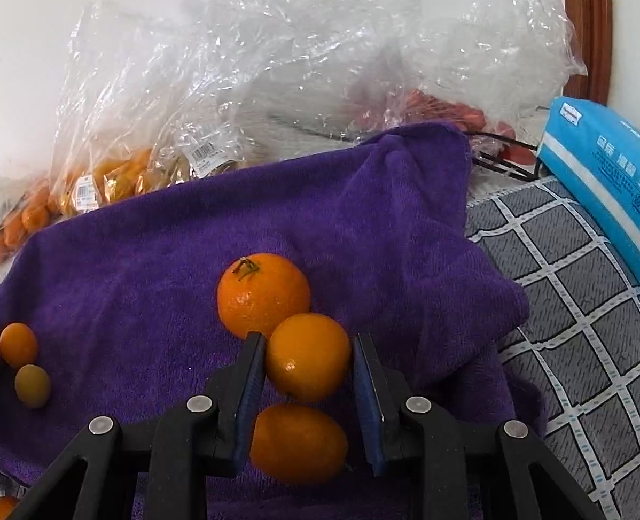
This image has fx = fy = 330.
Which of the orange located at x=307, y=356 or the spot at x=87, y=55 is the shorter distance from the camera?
The orange located at x=307, y=356.
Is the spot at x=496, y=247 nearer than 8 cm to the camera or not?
No.
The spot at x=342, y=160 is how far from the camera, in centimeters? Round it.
21 cm.
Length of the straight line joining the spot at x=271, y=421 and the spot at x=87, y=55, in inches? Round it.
14 in.
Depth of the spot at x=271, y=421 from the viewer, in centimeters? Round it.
10 cm.
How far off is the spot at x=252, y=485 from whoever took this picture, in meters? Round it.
0.11 m.
